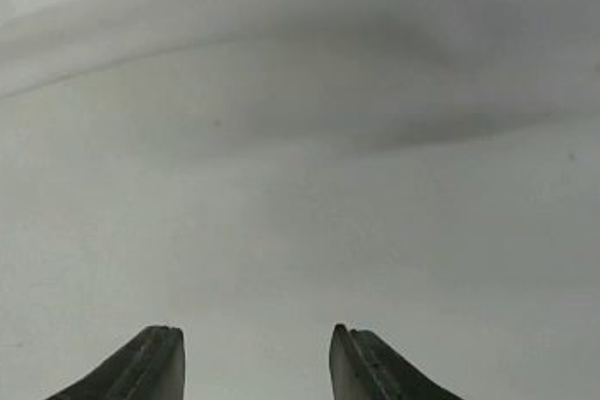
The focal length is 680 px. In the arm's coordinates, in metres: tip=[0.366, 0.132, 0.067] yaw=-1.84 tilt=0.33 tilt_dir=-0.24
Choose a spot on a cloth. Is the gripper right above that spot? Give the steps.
Cloth: pixel (462, 96)
Spot straight below the gripper: (250, 204)
Gap right in the image ≈ 0.057 m
Gap up in the image ≈ 0.033 m
Image right, in the arm's axes = (cos(yaw), sin(yaw)) = (cos(-1.84), sin(-1.84)) = (-0.266, -0.964)
Image up, in the arm's axes = (-sin(yaw), cos(yaw)) = (0.964, -0.266)
Move = gap right × image right + gap up × image up = 0.057 × (-0.266, -0.964) + 0.033 × (0.964, -0.266) = (0.017, -0.064) m
Target = tip + move = (0.366, 0.132) + (0.017, -0.064) = (0.383, 0.068) m
Distance to move = √(0.017² + (-0.064)²) = 0.066 m
Lined up (within 0.02 m)? 0.066 ≥ 0.02, so no
